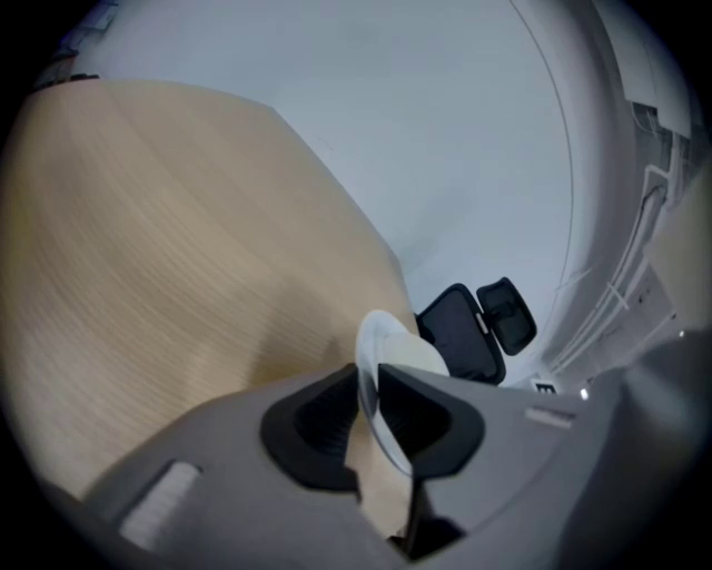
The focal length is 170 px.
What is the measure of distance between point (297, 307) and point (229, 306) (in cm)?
9.0

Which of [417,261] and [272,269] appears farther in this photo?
[417,261]

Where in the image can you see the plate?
(393, 340)

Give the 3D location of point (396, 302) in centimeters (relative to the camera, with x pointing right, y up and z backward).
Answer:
(13.2, -6.5, -58.3)

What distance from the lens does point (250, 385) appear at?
12.6 centimetres

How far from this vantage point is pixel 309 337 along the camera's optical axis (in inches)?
8.36

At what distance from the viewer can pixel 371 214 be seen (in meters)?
0.803

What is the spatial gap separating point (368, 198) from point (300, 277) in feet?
2.154

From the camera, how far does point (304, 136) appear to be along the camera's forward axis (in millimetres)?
555

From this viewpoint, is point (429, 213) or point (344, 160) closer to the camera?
point (344, 160)

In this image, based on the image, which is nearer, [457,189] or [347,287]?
[347,287]

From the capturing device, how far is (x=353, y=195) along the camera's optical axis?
737mm

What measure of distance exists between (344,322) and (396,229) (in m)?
0.714

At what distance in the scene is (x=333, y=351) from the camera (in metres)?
0.234

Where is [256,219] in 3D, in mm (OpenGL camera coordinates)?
(-152, 95, -218)

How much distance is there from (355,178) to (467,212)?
0.626 meters

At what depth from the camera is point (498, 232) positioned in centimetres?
85.8

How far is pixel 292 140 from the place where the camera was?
0.462 metres
